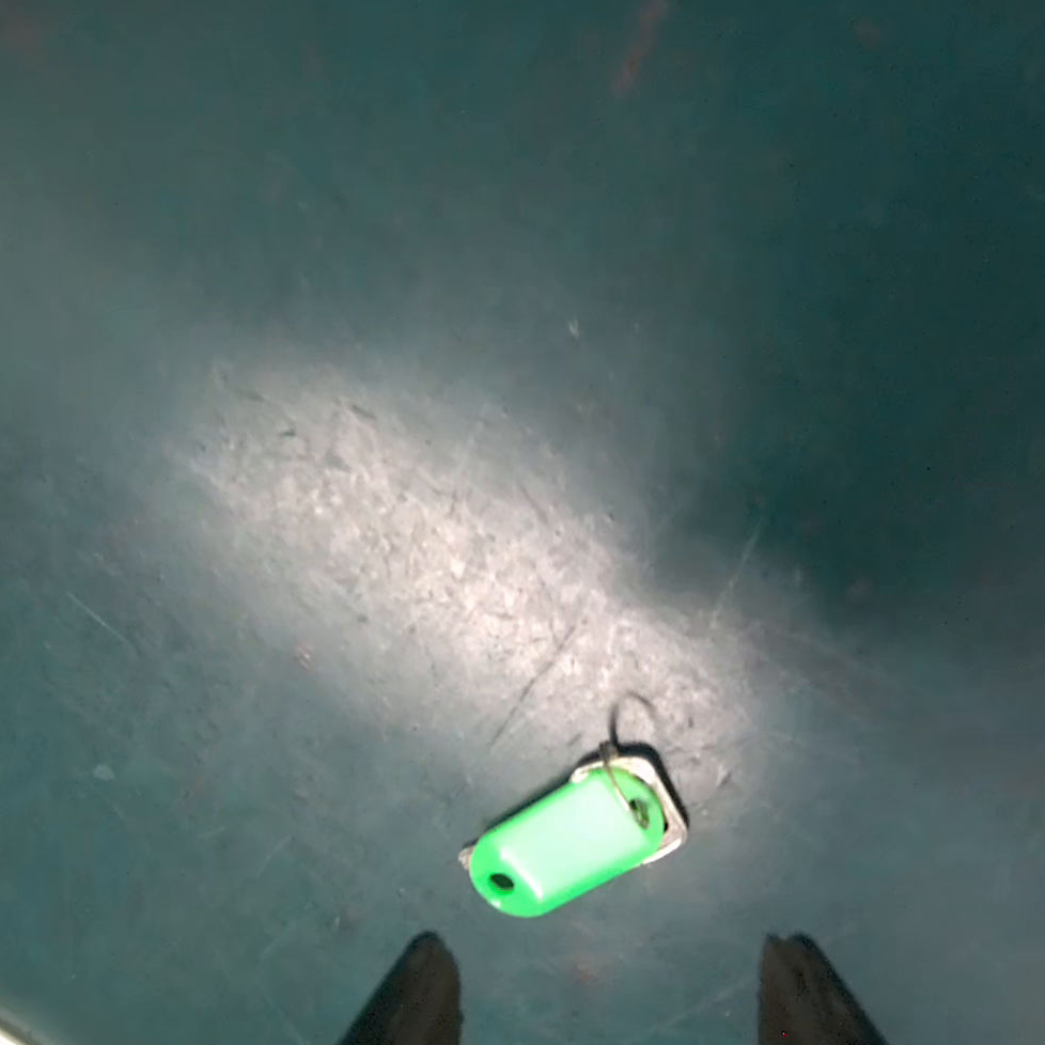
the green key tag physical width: 2.3 centimeters.
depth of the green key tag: 15.2 centimeters.
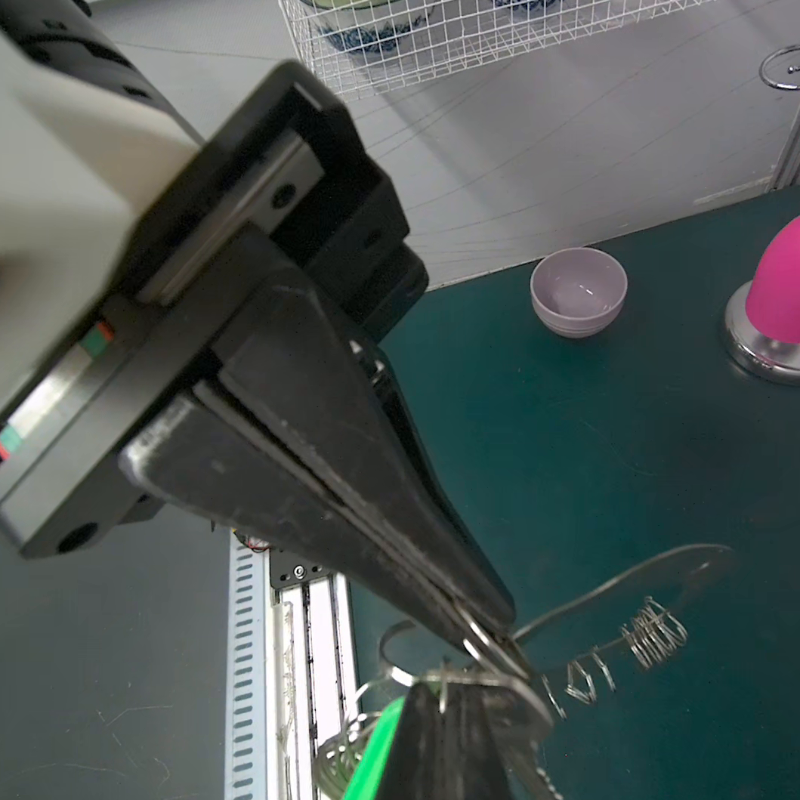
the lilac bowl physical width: 12.3 centimeters.
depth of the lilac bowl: 71.1 centimeters.
